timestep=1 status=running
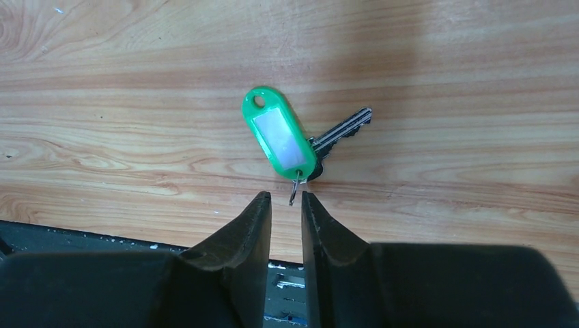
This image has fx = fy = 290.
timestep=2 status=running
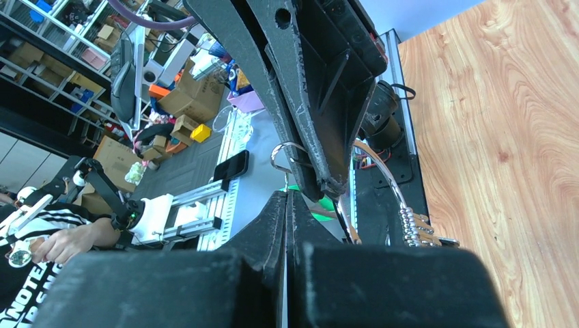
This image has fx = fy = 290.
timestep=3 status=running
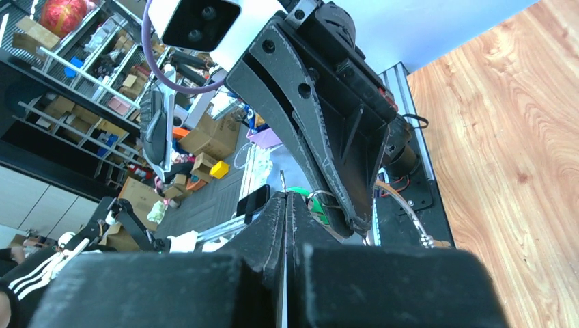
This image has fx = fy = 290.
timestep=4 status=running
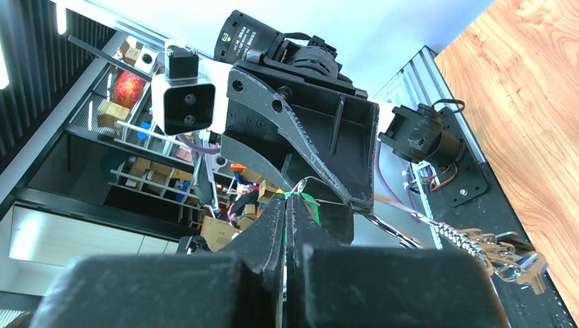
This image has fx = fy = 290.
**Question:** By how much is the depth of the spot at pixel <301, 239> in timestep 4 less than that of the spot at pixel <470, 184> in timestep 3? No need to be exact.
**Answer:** 393 mm

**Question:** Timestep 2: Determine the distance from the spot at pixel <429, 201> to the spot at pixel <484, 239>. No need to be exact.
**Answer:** approximately 91 mm

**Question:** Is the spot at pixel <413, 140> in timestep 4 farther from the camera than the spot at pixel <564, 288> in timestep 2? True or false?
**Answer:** true

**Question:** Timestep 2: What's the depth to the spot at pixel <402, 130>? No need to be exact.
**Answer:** approximately 540 mm

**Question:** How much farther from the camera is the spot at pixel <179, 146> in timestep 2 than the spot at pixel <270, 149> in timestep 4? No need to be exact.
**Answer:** 2876 mm

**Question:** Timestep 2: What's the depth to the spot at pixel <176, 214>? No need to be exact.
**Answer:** approximately 944 mm

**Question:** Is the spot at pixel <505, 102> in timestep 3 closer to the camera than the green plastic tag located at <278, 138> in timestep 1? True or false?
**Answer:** false

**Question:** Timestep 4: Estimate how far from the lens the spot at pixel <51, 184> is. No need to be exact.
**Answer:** approximately 3742 mm

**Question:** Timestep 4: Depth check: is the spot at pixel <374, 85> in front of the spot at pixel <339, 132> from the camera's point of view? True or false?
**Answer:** false

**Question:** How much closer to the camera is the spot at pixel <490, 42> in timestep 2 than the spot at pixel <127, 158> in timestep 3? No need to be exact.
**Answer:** 3649 mm

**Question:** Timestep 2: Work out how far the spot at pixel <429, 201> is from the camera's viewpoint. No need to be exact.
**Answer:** approximately 461 mm

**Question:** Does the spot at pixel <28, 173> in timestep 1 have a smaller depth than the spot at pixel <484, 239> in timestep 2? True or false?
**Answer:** true

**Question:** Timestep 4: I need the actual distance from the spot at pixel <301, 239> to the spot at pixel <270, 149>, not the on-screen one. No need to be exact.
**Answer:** approximately 132 mm

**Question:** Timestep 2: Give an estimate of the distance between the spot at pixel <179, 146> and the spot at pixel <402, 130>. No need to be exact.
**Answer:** approximately 2880 mm

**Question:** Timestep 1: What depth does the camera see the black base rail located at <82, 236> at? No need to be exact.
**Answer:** approximately 254 mm

